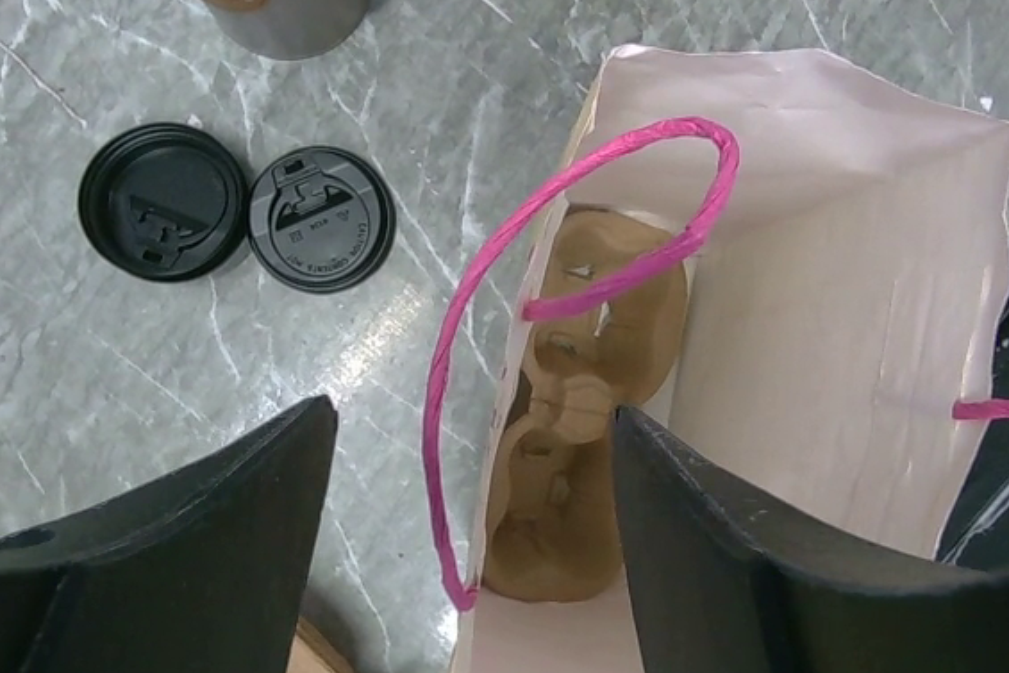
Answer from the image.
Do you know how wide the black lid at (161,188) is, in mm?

Approx. 92 mm

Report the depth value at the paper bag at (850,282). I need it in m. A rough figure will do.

Approx. 0.25 m

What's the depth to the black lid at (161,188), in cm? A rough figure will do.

Approx. 41 cm

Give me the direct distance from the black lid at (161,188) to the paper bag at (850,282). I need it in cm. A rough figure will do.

Approx. 37 cm

